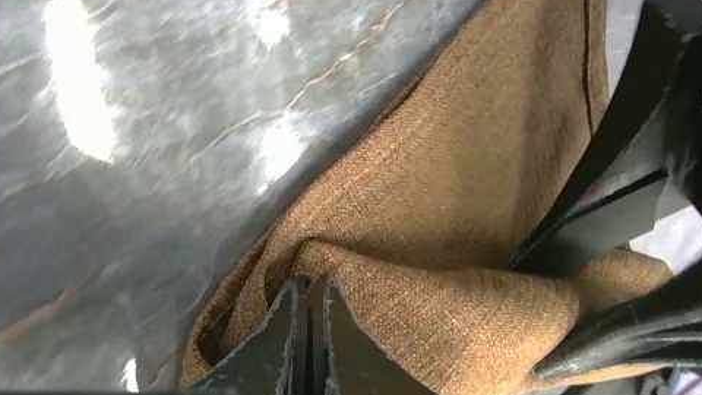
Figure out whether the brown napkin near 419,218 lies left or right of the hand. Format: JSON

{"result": "right"}

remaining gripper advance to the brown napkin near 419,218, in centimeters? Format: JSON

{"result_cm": 3.3}

